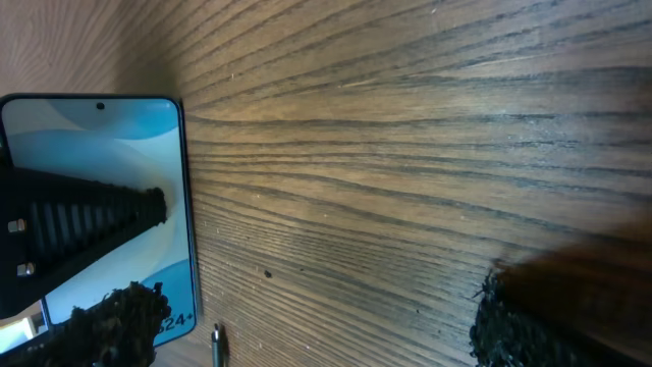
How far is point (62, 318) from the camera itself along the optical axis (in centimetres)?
17.0

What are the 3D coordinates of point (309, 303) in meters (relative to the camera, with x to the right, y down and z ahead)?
(-0.007, 0.056, 0.152)

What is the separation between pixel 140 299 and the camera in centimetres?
8.3

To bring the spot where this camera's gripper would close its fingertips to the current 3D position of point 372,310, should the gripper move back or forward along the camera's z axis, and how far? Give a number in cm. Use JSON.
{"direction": "forward", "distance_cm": 3.3}

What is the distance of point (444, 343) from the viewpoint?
110mm

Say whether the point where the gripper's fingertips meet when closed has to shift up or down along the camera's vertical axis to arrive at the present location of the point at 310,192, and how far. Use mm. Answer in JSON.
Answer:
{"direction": "up", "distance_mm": 31}

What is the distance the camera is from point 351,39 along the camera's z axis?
0.107 meters

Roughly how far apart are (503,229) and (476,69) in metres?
0.044

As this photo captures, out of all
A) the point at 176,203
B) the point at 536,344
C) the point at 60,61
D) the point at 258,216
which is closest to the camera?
the point at 536,344

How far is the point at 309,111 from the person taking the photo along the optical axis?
0.126 m

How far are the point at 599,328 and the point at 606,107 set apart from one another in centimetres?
5.4

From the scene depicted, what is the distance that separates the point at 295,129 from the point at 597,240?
0.327 ft

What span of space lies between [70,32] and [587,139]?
14.03 inches

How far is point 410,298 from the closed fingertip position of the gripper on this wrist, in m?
0.037

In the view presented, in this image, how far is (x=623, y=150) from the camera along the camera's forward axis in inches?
2.80

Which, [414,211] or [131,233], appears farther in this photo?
[131,233]

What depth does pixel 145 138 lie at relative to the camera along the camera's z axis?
0.174m

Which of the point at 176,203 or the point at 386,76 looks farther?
the point at 176,203

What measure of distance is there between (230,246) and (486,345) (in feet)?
0.443

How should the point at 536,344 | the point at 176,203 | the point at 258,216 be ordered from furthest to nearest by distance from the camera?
the point at 176,203, the point at 258,216, the point at 536,344

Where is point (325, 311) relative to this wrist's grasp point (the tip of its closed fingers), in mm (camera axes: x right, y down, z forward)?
(1, 22, 51)

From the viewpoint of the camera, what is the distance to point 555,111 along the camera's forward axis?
77mm

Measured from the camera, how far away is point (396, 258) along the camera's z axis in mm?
115

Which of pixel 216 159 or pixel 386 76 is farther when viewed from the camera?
pixel 216 159

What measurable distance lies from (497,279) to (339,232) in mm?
57

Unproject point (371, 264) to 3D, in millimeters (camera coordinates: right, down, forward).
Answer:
(18, 31, 123)

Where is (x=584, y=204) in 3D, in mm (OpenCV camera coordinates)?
(62, 5, 78)
